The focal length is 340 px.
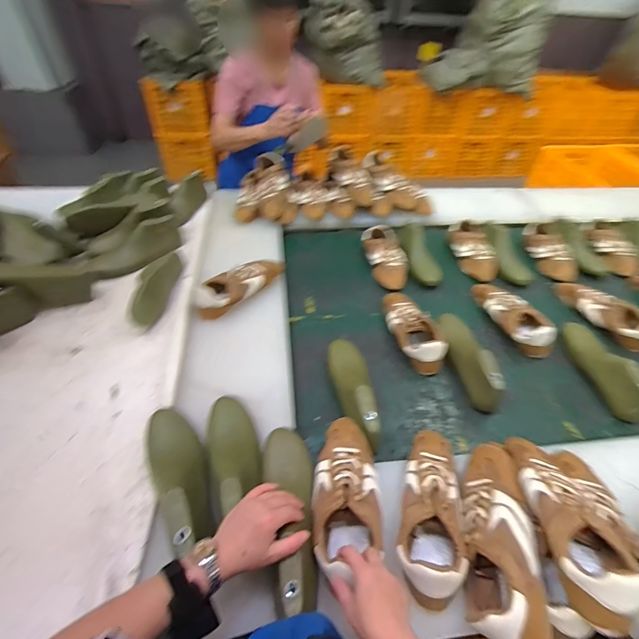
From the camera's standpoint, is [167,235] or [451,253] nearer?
[167,235]

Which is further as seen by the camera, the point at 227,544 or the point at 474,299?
the point at 474,299

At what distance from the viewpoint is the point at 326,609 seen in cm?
47.9

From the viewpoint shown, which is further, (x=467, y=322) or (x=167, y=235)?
(x=167, y=235)

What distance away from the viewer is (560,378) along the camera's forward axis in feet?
2.70

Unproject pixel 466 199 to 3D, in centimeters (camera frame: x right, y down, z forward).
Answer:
(63.8, -52.2, 147.5)

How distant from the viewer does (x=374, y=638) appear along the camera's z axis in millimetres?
363

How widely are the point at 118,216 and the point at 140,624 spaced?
101.6 cm

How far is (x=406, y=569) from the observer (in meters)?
0.47

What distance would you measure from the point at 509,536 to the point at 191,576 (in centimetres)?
41.7

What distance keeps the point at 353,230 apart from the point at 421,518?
0.97 metres

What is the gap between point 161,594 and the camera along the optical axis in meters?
0.37

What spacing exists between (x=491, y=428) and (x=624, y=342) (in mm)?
508

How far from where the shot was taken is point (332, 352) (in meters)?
0.79

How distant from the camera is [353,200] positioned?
4.049 feet

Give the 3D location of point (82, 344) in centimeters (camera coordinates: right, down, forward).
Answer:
(-52.3, 5.5, 75.0)

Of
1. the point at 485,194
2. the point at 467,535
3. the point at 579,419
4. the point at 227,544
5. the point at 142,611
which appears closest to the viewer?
the point at 142,611

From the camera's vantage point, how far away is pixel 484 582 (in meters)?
0.50

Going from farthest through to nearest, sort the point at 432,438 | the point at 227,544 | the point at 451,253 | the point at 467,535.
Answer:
the point at 451,253 > the point at 432,438 > the point at 467,535 > the point at 227,544

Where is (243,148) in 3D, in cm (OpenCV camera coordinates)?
(-26.6, -60.0, 119.4)

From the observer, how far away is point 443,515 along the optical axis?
0.50m

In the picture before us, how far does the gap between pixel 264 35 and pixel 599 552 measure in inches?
62.21

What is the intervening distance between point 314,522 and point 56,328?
2.247 ft
